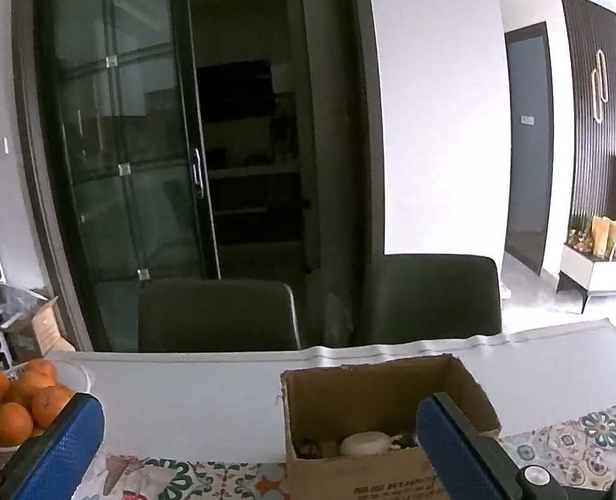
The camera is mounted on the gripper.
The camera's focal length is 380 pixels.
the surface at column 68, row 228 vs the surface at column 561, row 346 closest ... The surface at column 561, row 346.
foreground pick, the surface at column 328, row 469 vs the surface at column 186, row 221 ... The surface at column 328, row 469.
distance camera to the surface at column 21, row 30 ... 3.7 ft.
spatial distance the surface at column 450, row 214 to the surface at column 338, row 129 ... 2.0 ft.
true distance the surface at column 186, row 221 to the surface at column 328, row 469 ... 4.7 ft.
